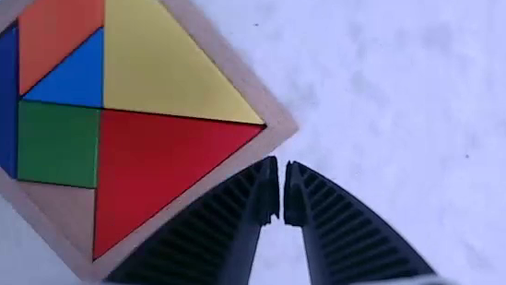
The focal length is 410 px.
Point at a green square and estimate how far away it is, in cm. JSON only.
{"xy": [57, 144], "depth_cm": 17.5}
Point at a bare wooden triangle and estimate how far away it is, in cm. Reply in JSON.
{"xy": [53, 210], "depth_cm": 18.0}
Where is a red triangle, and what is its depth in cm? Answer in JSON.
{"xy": [148, 162], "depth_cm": 17.7}
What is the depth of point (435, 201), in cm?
18.8
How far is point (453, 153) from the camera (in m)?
0.184
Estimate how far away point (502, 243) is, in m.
0.191
